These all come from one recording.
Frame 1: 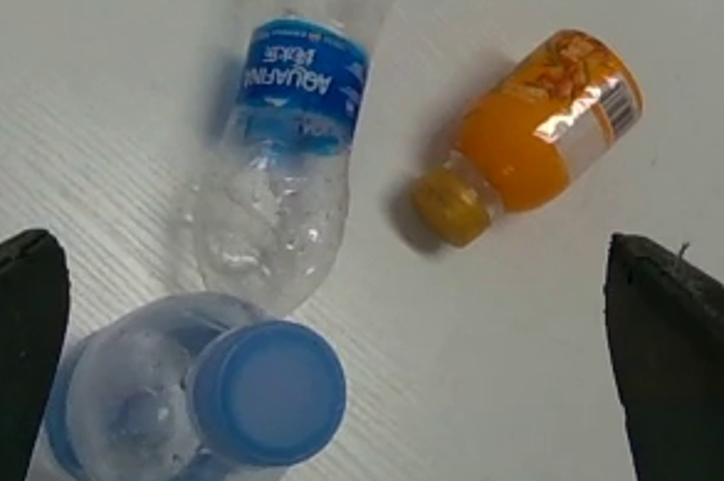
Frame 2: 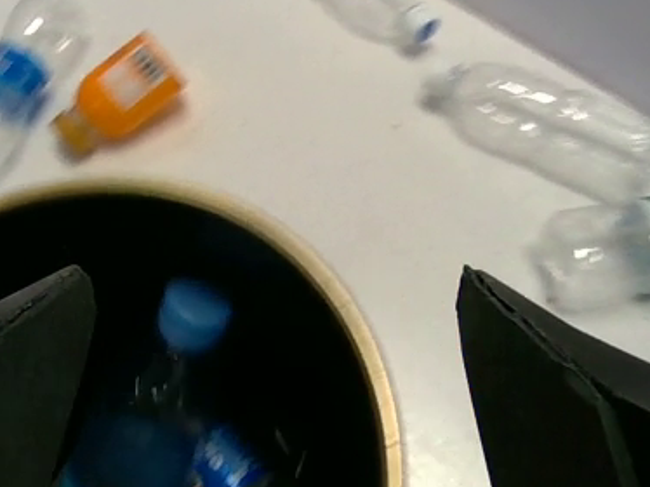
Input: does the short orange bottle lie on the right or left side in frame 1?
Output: right
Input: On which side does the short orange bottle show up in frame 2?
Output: left
